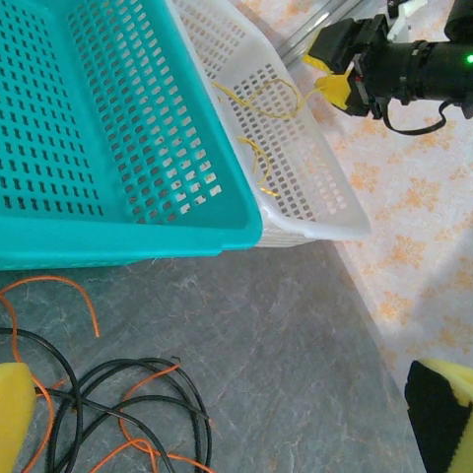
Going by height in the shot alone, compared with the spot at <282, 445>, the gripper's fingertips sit higher.
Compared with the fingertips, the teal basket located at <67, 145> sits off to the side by 123 millimeters to the left.
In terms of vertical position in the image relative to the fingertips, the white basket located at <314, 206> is further up.
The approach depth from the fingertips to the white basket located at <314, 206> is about 407 millimeters.
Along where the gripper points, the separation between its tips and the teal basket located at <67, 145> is 244 millimeters.
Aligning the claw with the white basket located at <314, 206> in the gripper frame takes 126 millimeters to the right and 112 millimeters down.
